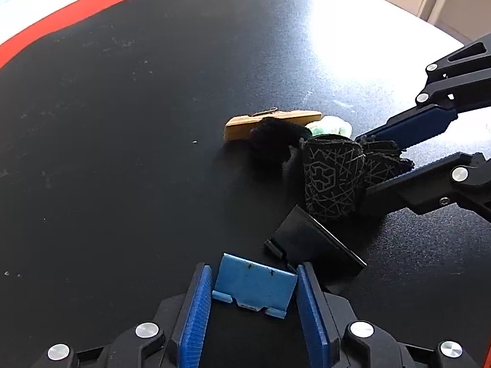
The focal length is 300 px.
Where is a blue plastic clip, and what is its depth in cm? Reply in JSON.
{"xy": [257, 287], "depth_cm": 11.7}
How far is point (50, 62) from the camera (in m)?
0.198
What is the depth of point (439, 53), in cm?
27.4
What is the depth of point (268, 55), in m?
0.219
